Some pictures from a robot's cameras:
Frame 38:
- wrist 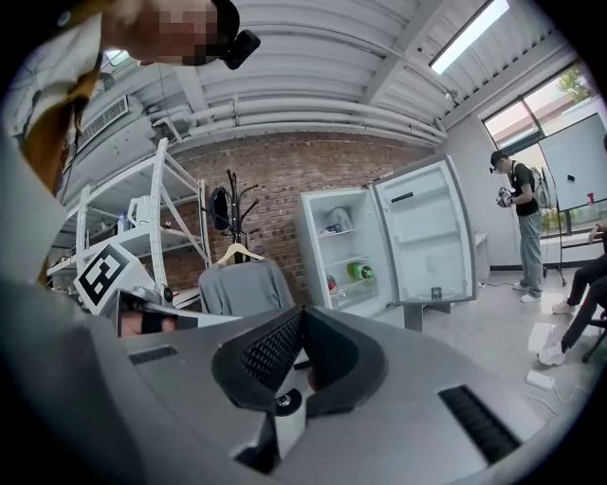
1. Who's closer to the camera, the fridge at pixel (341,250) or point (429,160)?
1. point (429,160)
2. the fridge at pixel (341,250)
1. point (429,160)
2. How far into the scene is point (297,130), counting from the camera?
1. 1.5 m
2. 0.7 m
1. 1.5 m
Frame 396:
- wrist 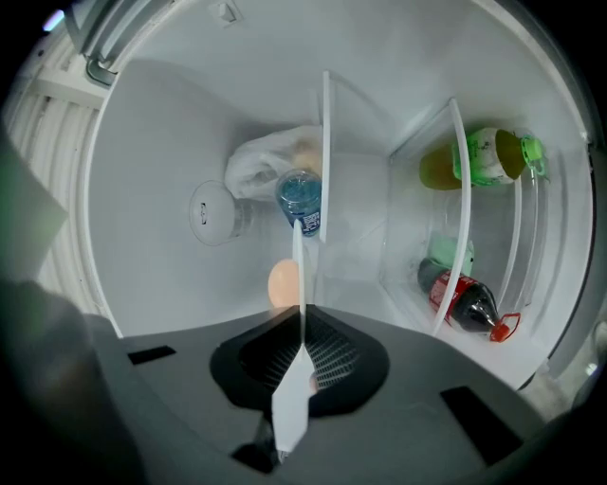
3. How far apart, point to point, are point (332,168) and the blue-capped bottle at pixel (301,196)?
0.3 m
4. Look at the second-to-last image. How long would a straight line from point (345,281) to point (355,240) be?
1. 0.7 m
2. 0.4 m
2. 0.4 m
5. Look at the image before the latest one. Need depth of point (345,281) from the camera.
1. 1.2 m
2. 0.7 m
1. 1.2 m
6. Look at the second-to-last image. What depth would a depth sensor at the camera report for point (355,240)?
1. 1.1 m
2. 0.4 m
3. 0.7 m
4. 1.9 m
1. 1.1 m
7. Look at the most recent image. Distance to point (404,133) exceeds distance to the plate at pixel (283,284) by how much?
0.1 m
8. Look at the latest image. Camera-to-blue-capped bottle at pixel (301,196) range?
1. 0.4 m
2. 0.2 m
2. 0.2 m
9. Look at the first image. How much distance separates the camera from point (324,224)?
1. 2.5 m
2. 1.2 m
2. 1.2 m
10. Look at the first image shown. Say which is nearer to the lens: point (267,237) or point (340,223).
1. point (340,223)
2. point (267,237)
1. point (340,223)
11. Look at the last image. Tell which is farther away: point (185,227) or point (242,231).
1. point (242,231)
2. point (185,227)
1. point (242,231)
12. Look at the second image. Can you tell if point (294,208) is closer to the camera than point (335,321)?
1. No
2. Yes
1. No
